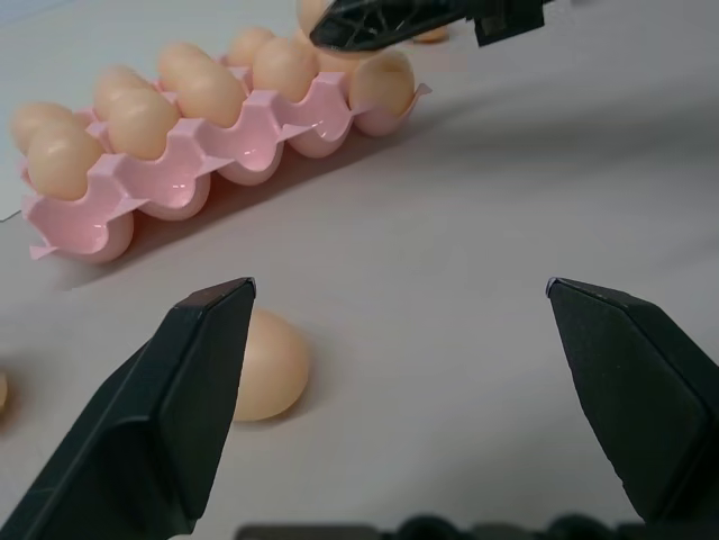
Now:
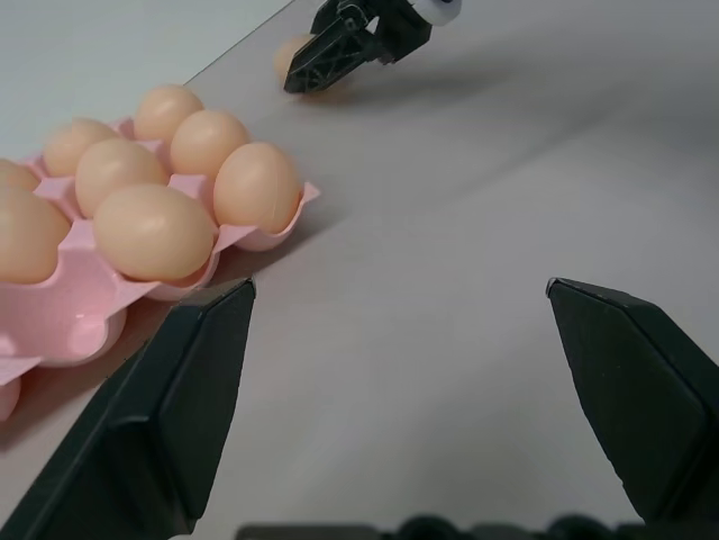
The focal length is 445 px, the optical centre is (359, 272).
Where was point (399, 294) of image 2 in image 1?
[486, 168]
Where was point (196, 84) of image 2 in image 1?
hidden
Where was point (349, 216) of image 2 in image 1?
[451, 119]
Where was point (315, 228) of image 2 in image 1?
[422, 125]
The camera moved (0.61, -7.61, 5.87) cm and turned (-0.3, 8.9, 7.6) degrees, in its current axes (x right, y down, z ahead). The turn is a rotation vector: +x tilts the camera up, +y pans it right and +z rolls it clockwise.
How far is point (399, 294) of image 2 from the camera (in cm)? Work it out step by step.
Same point in image 1: (486, 168)
Lens distortion: small
Without the rotation = (486, 168) rotated by (0.3, -8.9, -7.6) degrees = (400, 158)
Parallax in y = 158 − 294 = -136 px
Pixels from centre = 158 − 272 = -114 px
Depth = (focal length × move down − pixels from centre × move ahead) ÷ parallax = (445 × (-7.61) − (-114) × 5.87) ÷ (-136) = (-3386.45 − (-669.18)) ÷ (-136) = -2717.27 ÷ (-136) = 20.0 cm
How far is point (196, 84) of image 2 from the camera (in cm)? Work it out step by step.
Same point in image 1: hidden, so can't triangulate
Depth by eye ≈ 34.3 cm
